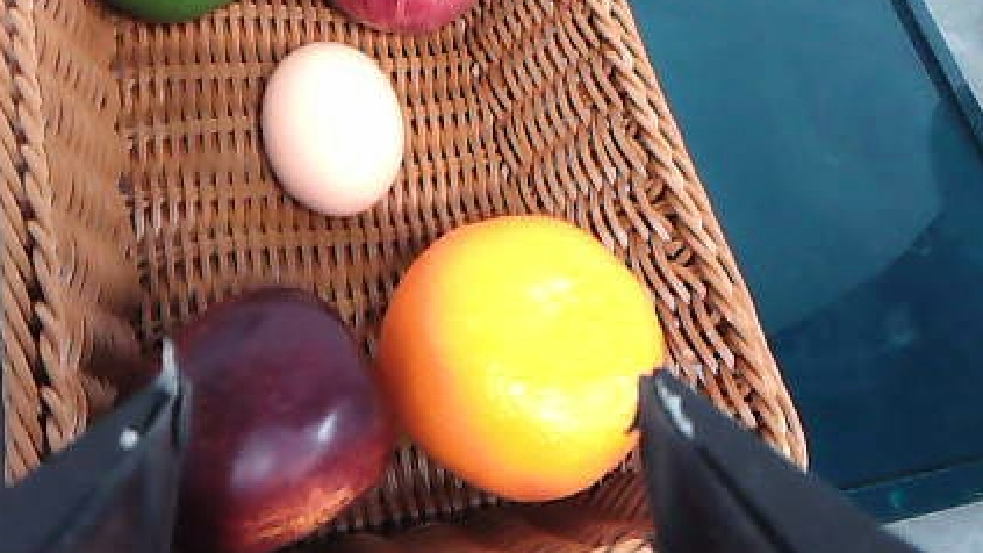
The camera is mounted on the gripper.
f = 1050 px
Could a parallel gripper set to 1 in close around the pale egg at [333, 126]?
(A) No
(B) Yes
A
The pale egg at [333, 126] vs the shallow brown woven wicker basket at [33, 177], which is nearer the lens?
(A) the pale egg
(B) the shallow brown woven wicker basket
B
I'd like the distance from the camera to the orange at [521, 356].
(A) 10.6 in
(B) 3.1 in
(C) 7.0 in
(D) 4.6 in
A
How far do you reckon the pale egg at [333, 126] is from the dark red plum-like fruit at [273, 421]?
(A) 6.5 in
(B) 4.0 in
B
